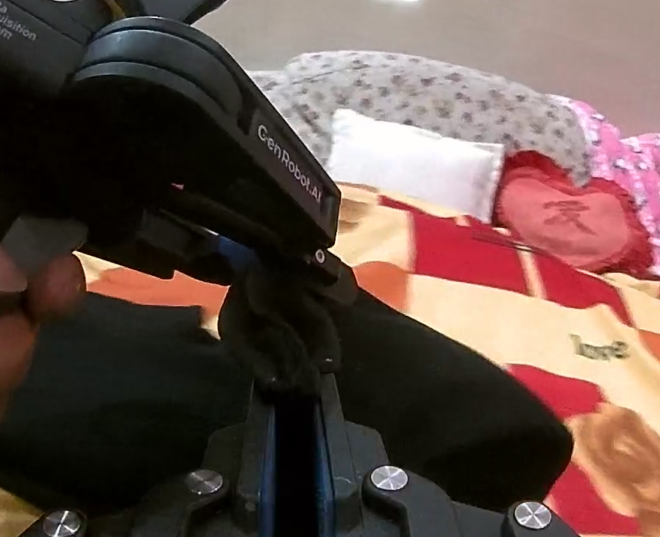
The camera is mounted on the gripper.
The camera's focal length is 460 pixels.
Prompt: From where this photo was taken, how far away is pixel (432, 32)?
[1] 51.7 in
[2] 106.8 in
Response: [1]

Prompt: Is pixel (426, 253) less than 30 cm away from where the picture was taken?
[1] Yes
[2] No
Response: [2]

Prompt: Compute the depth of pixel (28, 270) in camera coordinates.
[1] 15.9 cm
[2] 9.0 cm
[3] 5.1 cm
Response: [2]

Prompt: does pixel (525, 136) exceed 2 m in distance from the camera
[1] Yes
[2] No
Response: [2]

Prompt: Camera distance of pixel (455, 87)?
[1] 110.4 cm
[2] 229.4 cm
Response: [1]

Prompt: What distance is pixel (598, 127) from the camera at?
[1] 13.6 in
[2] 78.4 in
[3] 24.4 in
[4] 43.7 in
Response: [4]

